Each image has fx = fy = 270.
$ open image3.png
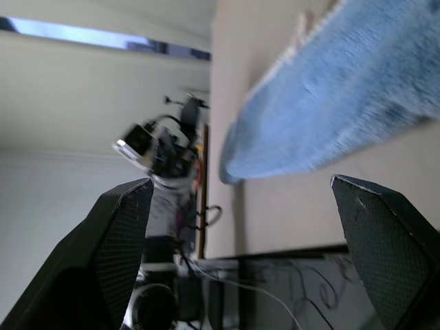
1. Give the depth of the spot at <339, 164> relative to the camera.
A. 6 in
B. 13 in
A. 6 in
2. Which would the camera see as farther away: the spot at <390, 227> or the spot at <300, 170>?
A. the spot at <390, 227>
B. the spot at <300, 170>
B. the spot at <300, 170>
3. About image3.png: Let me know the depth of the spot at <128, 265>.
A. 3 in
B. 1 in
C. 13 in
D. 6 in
A. 3 in
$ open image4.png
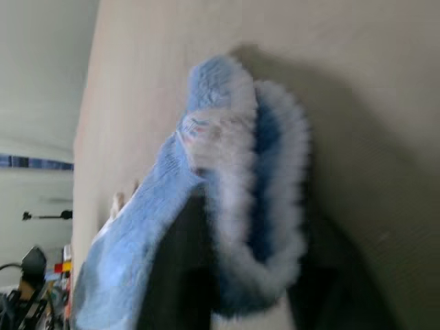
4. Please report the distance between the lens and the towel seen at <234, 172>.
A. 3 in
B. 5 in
A. 3 in
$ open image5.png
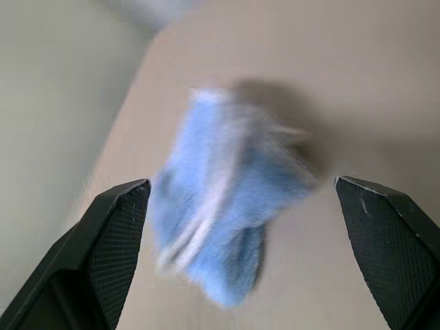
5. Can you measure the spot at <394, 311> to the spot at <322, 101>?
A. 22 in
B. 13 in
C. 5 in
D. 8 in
C. 5 in
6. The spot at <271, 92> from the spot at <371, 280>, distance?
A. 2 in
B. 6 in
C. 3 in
B. 6 in
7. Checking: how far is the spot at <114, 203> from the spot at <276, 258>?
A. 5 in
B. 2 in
A. 5 in
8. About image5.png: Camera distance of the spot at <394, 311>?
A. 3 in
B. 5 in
A. 3 in
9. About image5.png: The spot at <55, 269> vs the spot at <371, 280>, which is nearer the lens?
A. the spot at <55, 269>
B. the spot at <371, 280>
A. the spot at <55, 269>
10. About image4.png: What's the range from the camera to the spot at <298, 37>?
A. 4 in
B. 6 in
A. 4 in
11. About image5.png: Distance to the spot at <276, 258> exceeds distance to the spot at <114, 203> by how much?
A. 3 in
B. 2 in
A. 3 in
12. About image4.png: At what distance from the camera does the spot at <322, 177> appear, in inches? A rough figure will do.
3 in
